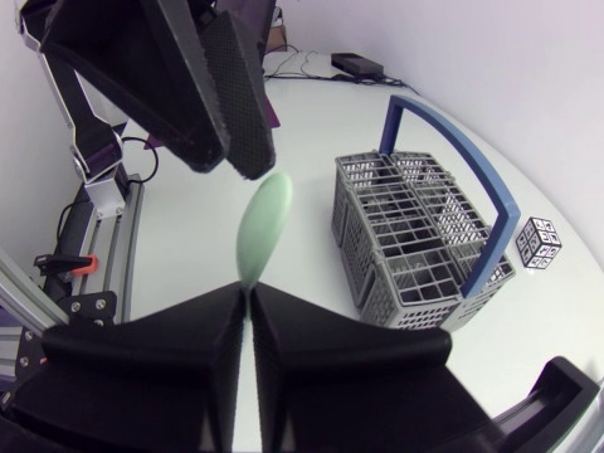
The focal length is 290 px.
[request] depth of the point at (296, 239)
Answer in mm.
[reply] 421 millimeters
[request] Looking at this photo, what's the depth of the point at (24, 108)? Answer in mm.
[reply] 812 millimeters
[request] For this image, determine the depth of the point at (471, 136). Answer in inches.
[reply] 26.9 inches
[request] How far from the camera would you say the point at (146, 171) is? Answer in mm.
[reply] 545 millimeters
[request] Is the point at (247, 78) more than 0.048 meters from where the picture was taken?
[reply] Yes
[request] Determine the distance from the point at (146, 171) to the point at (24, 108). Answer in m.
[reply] 1.138 meters
